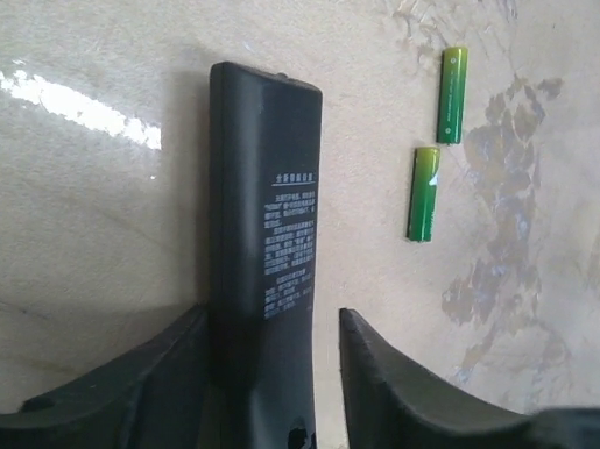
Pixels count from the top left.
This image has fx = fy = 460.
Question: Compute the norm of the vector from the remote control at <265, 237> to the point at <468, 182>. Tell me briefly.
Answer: Just about 152 millimeters.

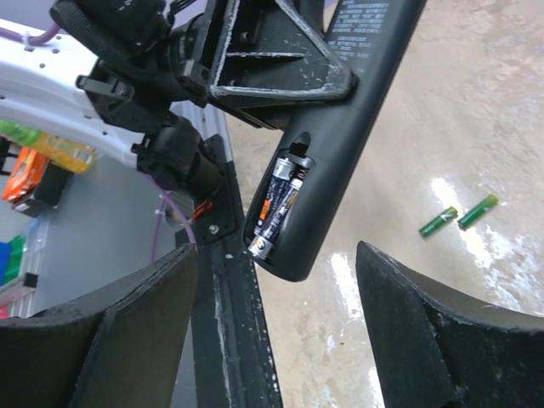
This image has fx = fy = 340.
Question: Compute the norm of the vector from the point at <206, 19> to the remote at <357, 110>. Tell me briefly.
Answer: Just about 115 millimeters.

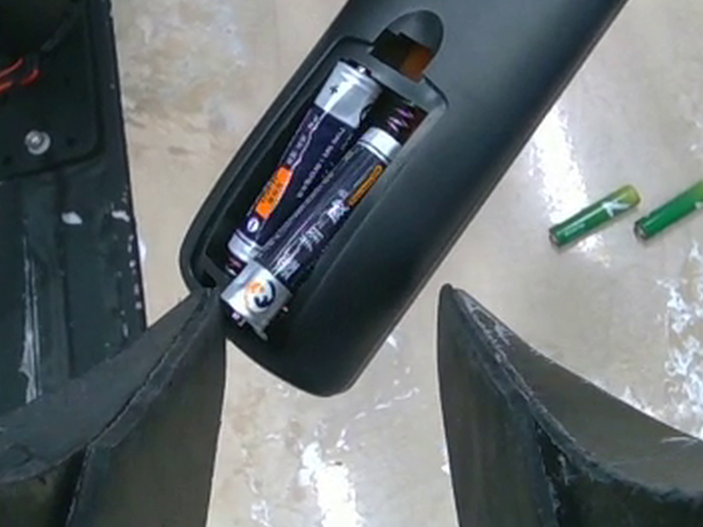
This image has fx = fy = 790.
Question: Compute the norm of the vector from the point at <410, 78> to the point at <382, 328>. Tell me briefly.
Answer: Just about 46 millimeters.

